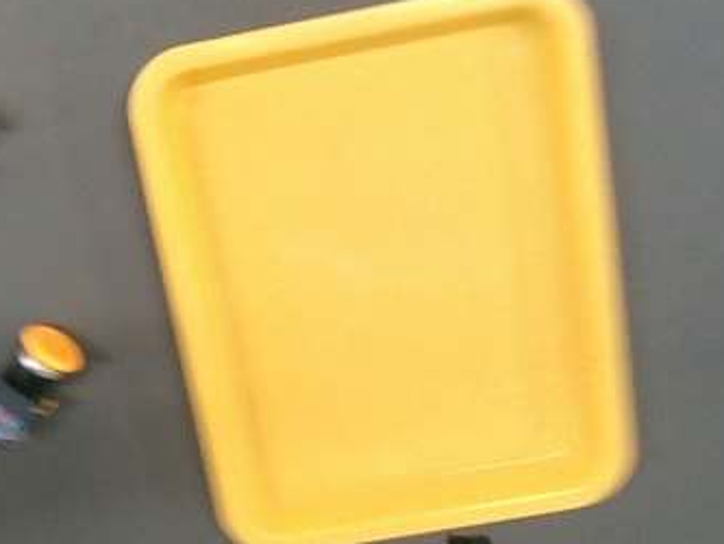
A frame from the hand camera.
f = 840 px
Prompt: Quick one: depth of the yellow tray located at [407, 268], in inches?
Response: 21.7 in

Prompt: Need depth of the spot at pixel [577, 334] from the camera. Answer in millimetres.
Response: 570 mm

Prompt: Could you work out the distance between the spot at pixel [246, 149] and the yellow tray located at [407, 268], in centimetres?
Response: 12.8 cm

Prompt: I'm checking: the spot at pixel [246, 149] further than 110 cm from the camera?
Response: No

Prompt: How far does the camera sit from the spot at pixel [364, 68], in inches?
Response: 20.3 in

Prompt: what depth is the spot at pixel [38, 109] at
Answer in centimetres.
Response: 50.2 cm

